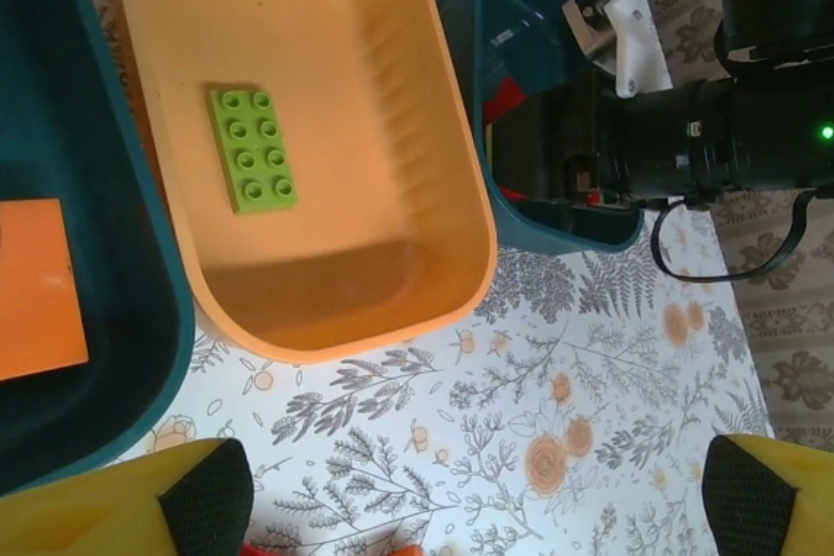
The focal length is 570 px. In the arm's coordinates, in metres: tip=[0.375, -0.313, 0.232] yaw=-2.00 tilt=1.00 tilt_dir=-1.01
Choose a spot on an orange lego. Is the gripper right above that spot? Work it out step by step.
Orange lego: at (38, 318)
Going straight down, the gripper lands at: (164, 457)
Offset right in the picture ≈ -0.056 m
Offset up in the picture ≈ 0.048 m
Picture right, in the arm's axes = (cos(yaw), sin(yaw)) = (cos(-2.00), sin(-2.00)) = (-0.416, -0.909)
Picture up, in the arm's axes = (-sin(yaw), cos(yaw)) = (0.909, -0.416)
Move = offset right × picture right + offset up × picture up = -0.056 × (-0.416, -0.909) + 0.048 × (0.909, -0.416) = (0.067, 0.031) m
Goal = tip + move = (0.375, -0.313) + (0.067, 0.031) = (0.442, -0.282) m
Length of the move = √(0.067² + 0.031²) = 0.074 m
Lined up (within 0.02 m)? 0.074 ≥ 0.02, so no
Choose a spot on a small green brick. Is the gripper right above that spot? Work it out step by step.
Small green brick: at (254, 165)
Going straight down, the gripper lands at: (164, 457)
Offset right in the picture ≈ 0.017 m
Offset up in the picture ≈ 0.140 m
Picture right, in the arm's axes = (cos(yaw), sin(yaw)) = (cos(-2.00), sin(-2.00)) = (-0.416, -0.909)
Picture up, in the arm's axes = (-sin(yaw), cos(yaw)) = (0.909, -0.416)
Move = offset right × picture right + offset up × picture up = 0.017 × (-0.416, -0.909) + 0.140 × (0.909, -0.416) = (0.120, -0.074) m
Goal = tip + move = (0.375, -0.313) + (0.120, -0.074) = (0.495, -0.387) m
Length of the move = √(0.120² + (-0.074)²) = 0.141 m
Lined up (within 0.02 m)? 0.141 ≥ 0.02, so no
